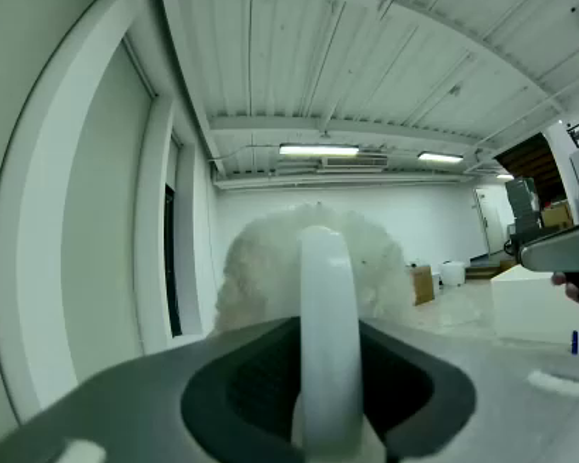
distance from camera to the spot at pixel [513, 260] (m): 2.9
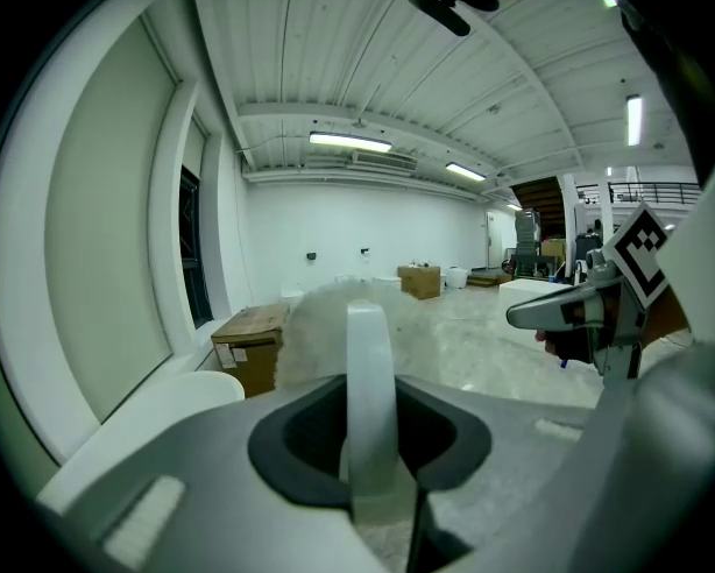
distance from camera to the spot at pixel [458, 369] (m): 1.2
